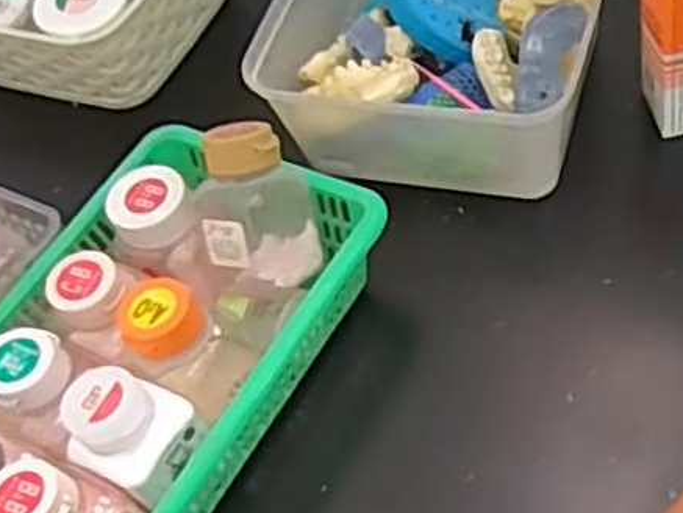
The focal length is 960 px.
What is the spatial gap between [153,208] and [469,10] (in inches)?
8.03

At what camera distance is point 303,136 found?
19.96 inches

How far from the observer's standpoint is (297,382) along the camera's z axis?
17.51 inches

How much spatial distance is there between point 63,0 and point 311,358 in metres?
0.264

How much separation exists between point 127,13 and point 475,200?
0.222 m

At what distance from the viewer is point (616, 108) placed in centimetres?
50.8

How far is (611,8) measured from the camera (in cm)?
50.0

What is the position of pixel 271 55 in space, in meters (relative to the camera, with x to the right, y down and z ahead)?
(-0.033, -0.100, 0.494)

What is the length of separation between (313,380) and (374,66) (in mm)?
158

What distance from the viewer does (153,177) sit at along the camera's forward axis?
0.439 m

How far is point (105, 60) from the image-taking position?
0.557m

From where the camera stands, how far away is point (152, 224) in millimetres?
431

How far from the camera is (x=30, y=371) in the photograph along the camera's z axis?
0.402 metres

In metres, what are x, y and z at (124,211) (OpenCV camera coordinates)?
(-0.091, -0.019, 0.438)

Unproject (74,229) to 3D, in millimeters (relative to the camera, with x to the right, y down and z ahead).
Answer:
(-117, -12, 460)

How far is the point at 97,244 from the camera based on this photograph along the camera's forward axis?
0.468m

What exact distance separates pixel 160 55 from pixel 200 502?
0.942 feet
